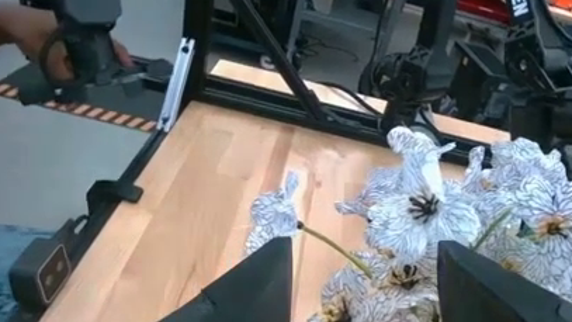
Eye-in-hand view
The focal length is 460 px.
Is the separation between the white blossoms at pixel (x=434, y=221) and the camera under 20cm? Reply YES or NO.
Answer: YES
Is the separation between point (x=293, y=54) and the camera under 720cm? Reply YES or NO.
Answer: YES
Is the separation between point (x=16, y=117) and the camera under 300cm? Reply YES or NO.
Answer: YES
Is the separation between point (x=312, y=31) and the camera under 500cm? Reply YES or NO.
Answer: YES
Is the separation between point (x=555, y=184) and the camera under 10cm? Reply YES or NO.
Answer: NO
